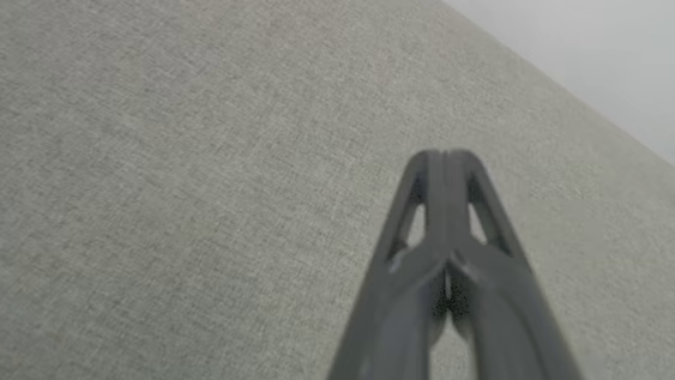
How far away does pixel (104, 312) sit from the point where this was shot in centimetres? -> Along the camera's viewing axis, pixel (104, 312) is 19.9 centimetres out.
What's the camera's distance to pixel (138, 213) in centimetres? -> The distance from the camera to pixel (138, 213) is 22.0 centimetres.
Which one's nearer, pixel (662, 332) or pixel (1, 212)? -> Out of pixel (662, 332) and pixel (1, 212), closest to the camera is pixel (1, 212).
